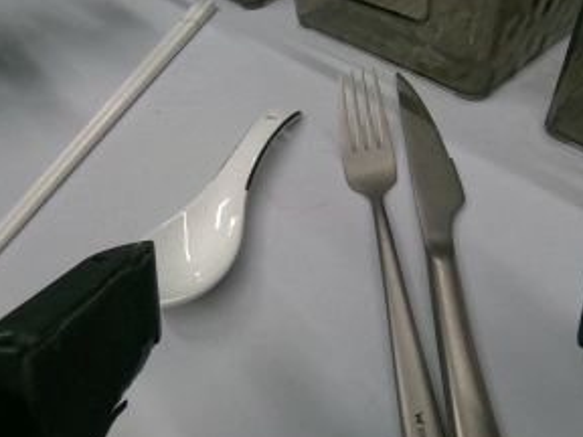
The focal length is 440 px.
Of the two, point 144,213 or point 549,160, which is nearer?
point 549,160

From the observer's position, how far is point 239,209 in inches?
7.41

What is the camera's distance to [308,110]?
0.238 metres

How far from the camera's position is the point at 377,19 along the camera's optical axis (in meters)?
0.239

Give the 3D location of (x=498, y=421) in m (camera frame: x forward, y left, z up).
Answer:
(0.123, -0.061, -0.060)

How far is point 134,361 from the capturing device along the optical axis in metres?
0.077

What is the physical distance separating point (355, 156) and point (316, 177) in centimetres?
2.1

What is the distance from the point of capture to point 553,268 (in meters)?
0.152

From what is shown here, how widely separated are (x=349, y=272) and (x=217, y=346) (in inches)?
2.16

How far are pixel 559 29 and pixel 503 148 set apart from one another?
94mm

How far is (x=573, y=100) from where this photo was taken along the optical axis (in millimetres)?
177

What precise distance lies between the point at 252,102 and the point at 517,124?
5.56 inches

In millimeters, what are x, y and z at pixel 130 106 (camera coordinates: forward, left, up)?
(274, 97, 68)

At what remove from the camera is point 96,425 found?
6.7 centimetres

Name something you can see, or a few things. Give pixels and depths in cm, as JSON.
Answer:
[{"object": "spoon", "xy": [211, 223], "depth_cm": 18.8}, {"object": "fork", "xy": [391, 274], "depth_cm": 16.2}]

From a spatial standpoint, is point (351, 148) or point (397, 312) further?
point (351, 148)

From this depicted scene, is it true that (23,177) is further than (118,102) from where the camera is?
No

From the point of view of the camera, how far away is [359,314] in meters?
0.155
